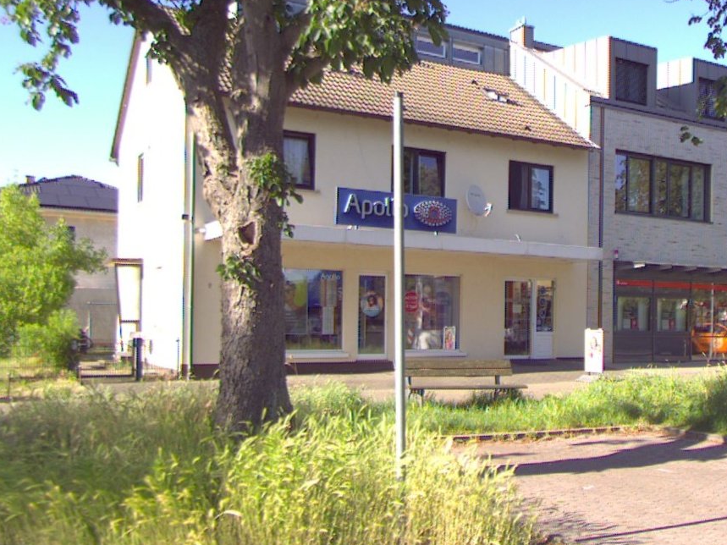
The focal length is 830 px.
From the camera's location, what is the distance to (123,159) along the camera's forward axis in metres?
25.2

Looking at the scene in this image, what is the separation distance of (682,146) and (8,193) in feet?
74.0

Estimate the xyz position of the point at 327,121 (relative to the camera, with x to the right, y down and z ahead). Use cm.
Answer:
(-79, -344, 2037)

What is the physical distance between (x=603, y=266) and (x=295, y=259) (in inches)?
370

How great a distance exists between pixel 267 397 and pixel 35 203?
108 feet

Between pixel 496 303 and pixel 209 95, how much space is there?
49.8 ft

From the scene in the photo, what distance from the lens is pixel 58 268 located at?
2816 cm

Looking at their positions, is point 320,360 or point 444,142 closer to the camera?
point 320,360

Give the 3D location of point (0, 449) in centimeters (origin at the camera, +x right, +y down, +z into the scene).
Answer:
(-244, 117, 600)

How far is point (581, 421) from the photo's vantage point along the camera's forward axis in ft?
35.6

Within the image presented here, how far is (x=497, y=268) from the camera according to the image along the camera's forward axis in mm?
22291

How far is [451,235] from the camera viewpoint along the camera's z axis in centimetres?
1997

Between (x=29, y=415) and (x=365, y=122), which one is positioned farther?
(x=365, y=122)

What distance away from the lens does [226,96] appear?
749 centimetres

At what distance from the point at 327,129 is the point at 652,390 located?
1051cm

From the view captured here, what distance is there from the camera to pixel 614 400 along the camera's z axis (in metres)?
11.7

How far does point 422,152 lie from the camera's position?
2197 cm

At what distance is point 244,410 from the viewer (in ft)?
23.1

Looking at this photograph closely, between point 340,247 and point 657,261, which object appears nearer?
point 340,247

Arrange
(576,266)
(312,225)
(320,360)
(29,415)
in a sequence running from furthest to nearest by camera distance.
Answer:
(576,266), (320,360), (312,225), (29,415)

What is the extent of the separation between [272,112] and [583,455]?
468cm

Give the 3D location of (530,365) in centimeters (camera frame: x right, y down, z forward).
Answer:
(419, 222, 2042)

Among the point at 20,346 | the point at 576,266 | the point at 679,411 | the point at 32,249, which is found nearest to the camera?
the point at 679,411
